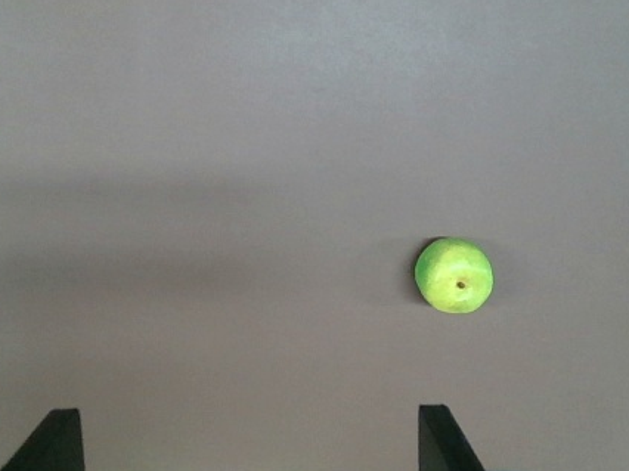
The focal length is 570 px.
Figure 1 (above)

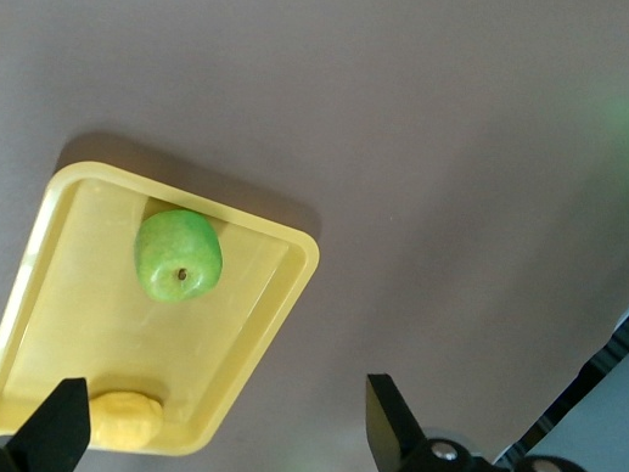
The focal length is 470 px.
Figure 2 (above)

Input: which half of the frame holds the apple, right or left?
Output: Left.
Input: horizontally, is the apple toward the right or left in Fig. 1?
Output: Right.
